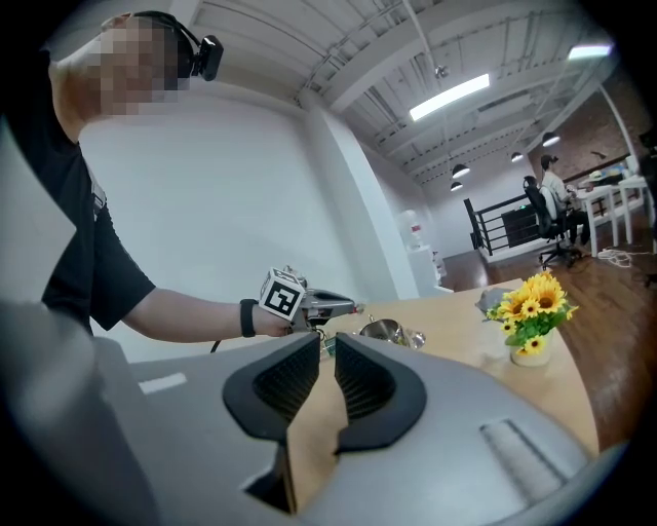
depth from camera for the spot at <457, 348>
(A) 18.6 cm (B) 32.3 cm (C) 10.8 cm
(B)
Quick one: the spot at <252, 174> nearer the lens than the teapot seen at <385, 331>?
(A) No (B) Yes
(A)
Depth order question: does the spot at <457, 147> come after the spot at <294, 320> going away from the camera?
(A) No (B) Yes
(B)
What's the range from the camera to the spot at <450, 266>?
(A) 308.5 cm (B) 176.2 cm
(A)
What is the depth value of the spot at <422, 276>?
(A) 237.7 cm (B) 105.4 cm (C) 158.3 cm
(C)
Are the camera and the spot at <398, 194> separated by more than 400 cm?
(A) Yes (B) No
(B)
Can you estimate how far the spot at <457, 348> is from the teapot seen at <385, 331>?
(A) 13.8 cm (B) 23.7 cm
(B)
